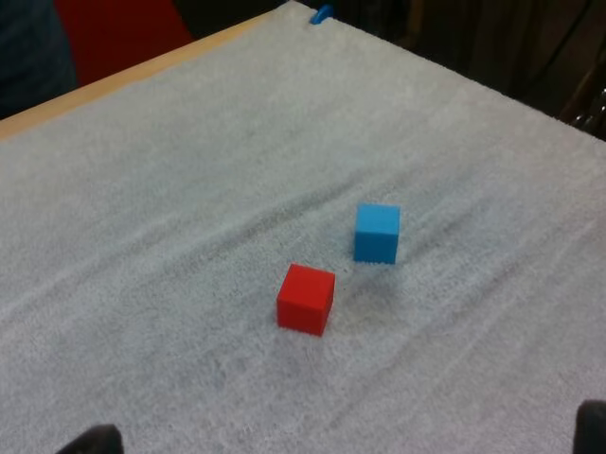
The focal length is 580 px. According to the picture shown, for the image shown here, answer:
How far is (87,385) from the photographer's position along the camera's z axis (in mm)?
436

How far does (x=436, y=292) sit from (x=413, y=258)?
44mm

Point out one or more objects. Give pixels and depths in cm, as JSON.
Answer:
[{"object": "red cube", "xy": [305, 299], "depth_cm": 45.3}, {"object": "blue cube", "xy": [378, 234], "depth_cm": 50.6}]

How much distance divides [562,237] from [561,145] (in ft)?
0.505

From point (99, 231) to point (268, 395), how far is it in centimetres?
25.9

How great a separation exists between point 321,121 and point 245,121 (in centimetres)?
9.2

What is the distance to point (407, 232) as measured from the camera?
0.550m

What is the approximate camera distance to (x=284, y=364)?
44.4 cm

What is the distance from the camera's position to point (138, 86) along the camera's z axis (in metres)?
0.763

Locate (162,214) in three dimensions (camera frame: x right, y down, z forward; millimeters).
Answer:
(-154, -23, 583)

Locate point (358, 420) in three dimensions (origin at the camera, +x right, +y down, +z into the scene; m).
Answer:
(0.030, 0.129, 0.407)

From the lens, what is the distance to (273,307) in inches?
19.23

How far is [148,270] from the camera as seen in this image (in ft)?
1.724

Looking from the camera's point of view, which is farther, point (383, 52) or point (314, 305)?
point (383, 52)

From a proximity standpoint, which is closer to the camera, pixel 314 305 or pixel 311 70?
pixel 314 305

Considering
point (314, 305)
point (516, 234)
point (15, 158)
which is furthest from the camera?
point (15, 158)

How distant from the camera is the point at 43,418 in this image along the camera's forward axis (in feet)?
1.365

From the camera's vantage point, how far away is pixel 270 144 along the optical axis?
66.4 centimetres
